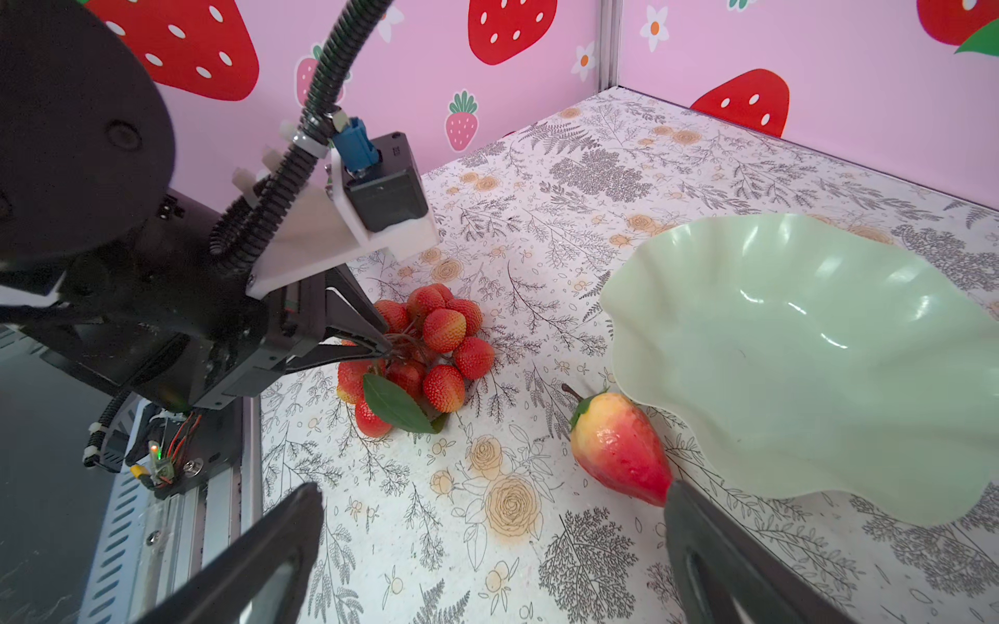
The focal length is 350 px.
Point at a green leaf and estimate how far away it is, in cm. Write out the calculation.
Location: (393, 406)
Edge pixels: (363, 380), (425, 433)
Size in the image = sqrt((425 - 363)**2 + (433 - 380)**2) = 82 px
Real size ~ 6.4 cm
Distance = focal length * real size / size in the image = 350 * 6.4 / 82 = 27.3 cm
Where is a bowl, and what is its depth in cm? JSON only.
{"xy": [820, 356], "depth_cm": 27.4}
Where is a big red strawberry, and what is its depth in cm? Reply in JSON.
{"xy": [508, 24], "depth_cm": 59.9}
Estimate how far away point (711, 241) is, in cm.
30.9
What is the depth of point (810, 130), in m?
0.468
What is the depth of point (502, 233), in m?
0.464
